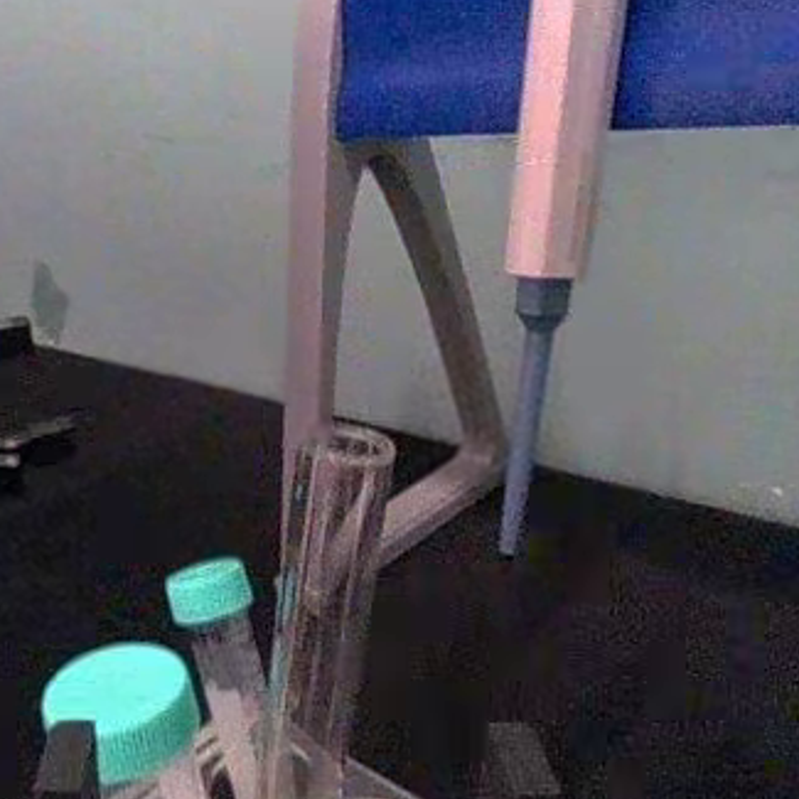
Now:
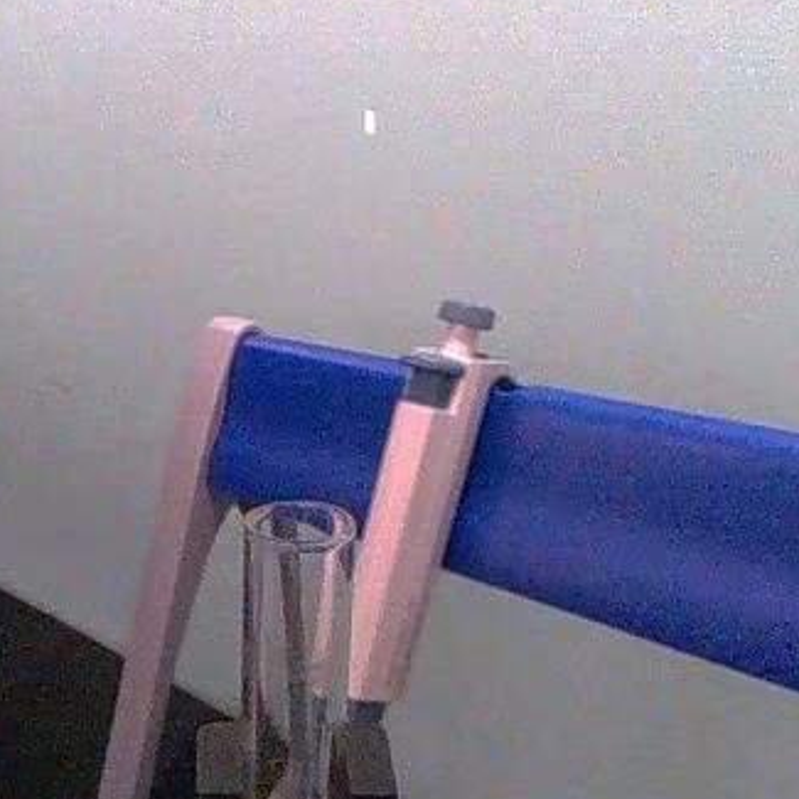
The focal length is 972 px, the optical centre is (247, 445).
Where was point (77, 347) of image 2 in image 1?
[171, 94]
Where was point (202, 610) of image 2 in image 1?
[348, 332]
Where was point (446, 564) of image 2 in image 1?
[615, 124]
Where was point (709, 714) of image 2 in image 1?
out of view
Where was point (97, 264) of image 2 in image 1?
out of view
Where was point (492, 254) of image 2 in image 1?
out of view
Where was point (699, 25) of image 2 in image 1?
out of view
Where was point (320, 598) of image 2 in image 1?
moved
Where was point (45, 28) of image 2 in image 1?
out of view
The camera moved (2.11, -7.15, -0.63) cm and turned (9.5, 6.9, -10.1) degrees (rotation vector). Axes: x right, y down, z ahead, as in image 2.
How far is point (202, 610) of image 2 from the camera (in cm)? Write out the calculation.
Match in image 1: (348, 332)
Lens distortion: small
Without the rotation = (348, 332) rotated by (-9.5, -6.9, 10.1) degrees = (235, 502)
Shift in y = 502 - 610 = -108 px
Pixels from centre = 502 - 445 = 57 px
Depth = (focal length * move down - pixels from centre * move ahead) / shift = (972 * (-7.15) - 57 * (-0.63)) / (-108) = (-6949.8 - (-35.91)) / (-108) = -6913.89 / (-108) = 64.0 cm
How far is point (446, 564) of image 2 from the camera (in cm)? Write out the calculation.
Match in image 1: (615, 124)
Lens distortion: small
Without the rotation = (615, 124) rotated by (-9.5, -6.9, 10.1) degrees = (510, 357)
Shift in y = 357 - 564 = -207 px
Pixels from centre = 357 - 445 = -88 px
Depth = (focal length * move down - pixels from centre * move ahead) / shift = (972 * (-7.15) - (-88) * (-0.63)) / (-207) = (-6949.8 - 55.44) / (-207) = -7005.24 / (-207) = 33.8 cm
